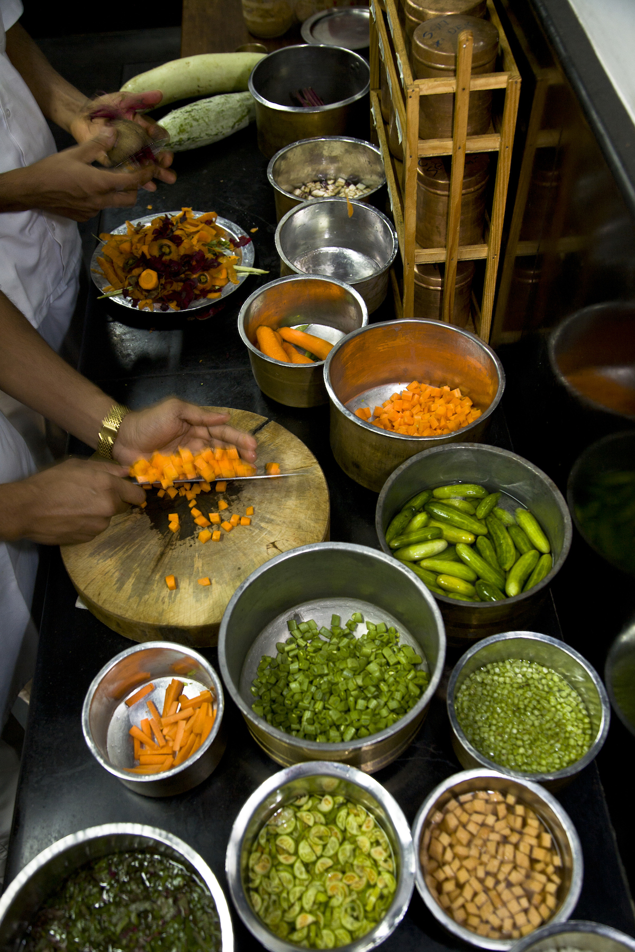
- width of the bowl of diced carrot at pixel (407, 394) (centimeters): 22
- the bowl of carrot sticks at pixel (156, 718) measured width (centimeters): 14
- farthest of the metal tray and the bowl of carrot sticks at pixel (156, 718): metal tray
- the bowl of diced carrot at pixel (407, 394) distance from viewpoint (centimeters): 110
